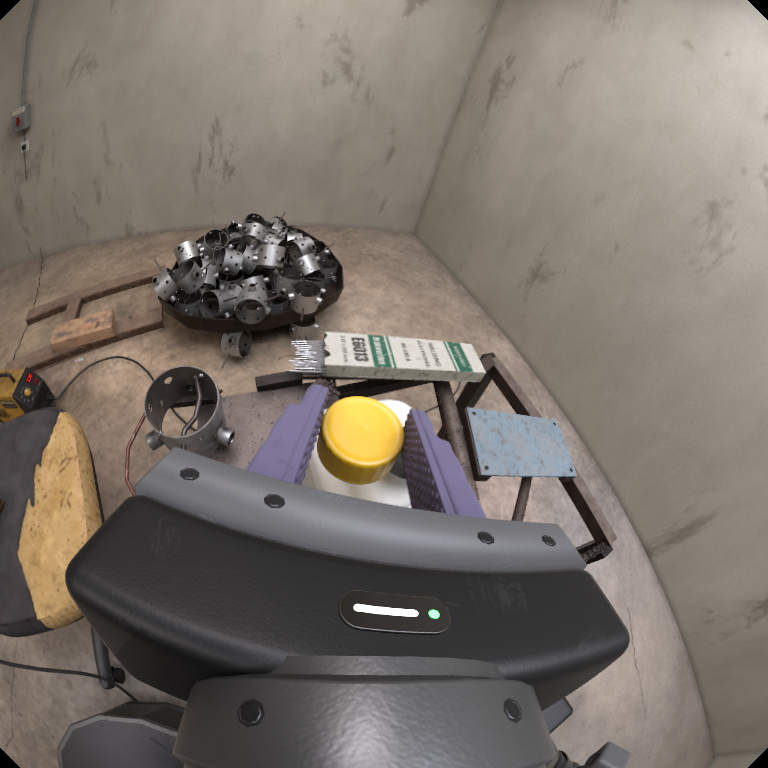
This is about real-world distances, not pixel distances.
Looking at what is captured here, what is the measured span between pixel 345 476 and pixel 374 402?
4.6cm

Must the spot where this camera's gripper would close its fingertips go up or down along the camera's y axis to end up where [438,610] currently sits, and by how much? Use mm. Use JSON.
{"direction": "down", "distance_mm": 20}

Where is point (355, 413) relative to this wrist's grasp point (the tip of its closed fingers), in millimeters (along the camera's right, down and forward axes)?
(-5, -2, -8)

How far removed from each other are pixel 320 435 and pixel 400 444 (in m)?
0.043

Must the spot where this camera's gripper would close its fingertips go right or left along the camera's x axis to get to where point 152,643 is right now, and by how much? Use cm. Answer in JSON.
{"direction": "left", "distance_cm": 2.2}

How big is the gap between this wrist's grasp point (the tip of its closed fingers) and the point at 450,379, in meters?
0.461

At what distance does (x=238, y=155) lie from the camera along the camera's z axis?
5.496ft

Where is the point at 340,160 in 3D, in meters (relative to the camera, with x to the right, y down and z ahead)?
(-0.331, -1.698, 1.995)

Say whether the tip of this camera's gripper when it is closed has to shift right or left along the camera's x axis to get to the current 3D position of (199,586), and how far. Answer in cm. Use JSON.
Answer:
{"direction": "left", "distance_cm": 1.7}

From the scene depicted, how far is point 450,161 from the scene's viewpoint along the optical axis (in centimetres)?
209.8

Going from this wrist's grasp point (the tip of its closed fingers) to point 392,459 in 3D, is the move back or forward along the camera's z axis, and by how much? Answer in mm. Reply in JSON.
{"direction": "back", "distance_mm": 21}

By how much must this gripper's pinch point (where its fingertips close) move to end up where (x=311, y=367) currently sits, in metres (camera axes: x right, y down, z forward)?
(-0.115, -0.048, 0.360)

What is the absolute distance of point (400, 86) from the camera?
1.620 metres

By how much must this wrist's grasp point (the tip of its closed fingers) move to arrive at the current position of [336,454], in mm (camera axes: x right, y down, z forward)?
(-13, 17, -28)

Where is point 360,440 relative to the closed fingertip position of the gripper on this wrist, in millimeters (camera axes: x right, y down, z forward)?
(-1, 11, -19)

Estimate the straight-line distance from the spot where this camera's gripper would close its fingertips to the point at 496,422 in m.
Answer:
0.495

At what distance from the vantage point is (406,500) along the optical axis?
8.53 inches

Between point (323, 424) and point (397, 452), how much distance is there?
0.042 metres

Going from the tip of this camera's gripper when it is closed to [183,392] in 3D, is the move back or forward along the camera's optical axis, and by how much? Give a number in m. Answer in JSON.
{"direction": "forward", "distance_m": 0.265}

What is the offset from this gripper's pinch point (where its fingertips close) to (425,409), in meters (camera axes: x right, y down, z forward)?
(0.189, 0.090, 1.167)
